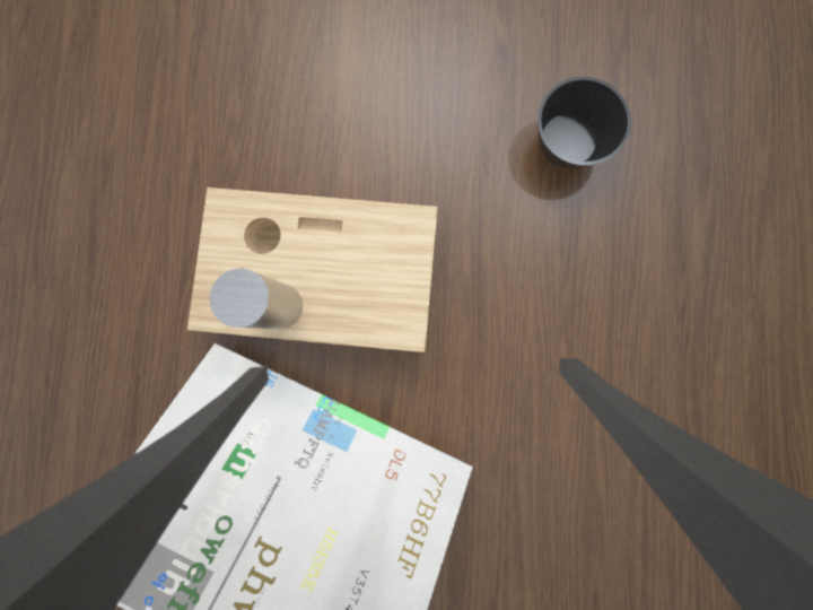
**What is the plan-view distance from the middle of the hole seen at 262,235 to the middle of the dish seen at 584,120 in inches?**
8.2 in

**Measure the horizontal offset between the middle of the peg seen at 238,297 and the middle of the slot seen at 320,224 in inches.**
2.2 in

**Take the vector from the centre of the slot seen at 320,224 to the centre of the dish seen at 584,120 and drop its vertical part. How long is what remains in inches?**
6.8 in

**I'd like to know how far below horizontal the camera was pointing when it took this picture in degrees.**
85°

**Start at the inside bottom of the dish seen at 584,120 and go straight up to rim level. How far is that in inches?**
0.9 in

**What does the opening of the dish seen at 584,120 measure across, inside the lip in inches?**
2.1 in

